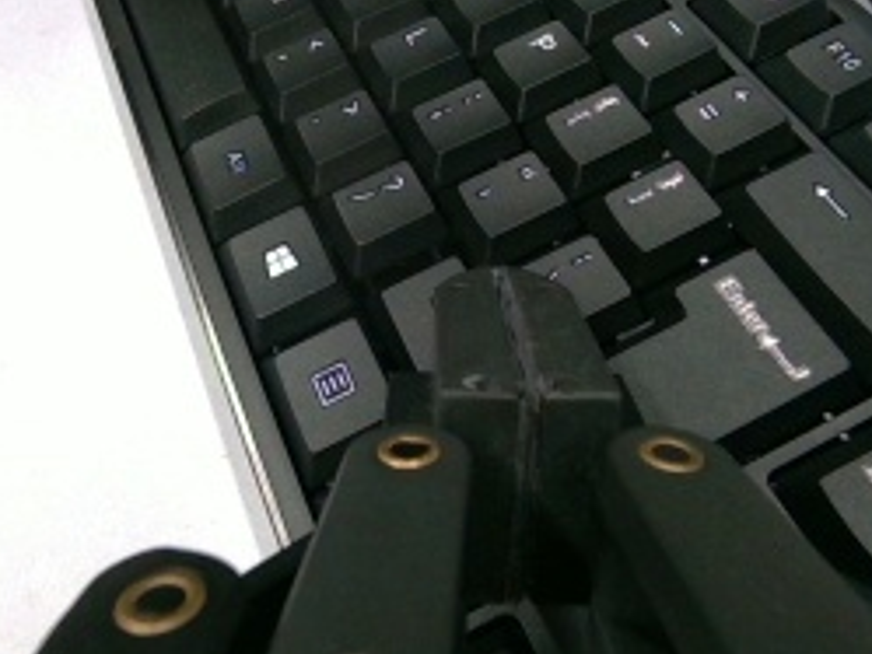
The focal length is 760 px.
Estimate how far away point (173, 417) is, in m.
0.13
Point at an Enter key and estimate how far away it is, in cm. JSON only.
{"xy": [744, 333], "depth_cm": 10.7}
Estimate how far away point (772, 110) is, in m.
0.12
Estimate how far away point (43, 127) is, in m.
0.17
